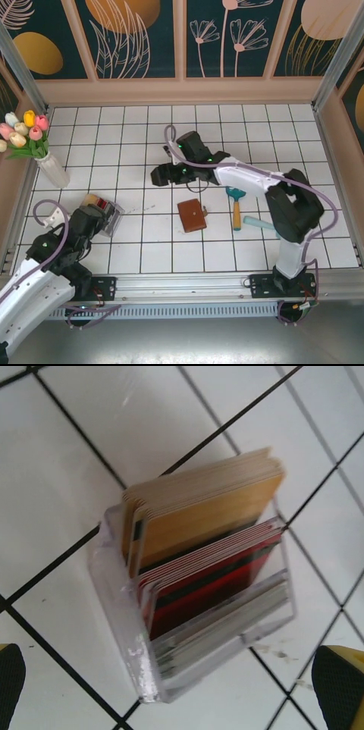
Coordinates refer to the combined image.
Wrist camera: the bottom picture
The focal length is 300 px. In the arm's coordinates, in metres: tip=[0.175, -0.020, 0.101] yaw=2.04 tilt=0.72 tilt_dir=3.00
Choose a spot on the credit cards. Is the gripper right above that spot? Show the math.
Credit cards: at (214, 559)
Where the gripper would land: (94, 621)
Offset right in the picture ≈ 0.047 m
Offset up in the picture ≈ 0.036 m
Picture right, in the arm's axes = (cos(yaw), sin(yaw)) = (cos(2.04), sin(2.04)) = (-0.452, 0.892)
Picture up, in the arm's axes = (-sin(yaw), cos(yaw)) = (-0.892, -0.452)
Move = offset right × picture right + offset up × picture up = 0.047 × (-0.452, 0.892) + 0.036 × (-0.892, -0.452) = (-0.053, 0.026) m
Goal = tip + move = (0.175, -0.020) + (-0.053, 0.026) = (0.122, 0.006) m
Length of the move = √((-0.053)² + 0.026²) = 0.059 m
Lined up (within 0.02 m)? 0.059 ≥ 0.02, so no
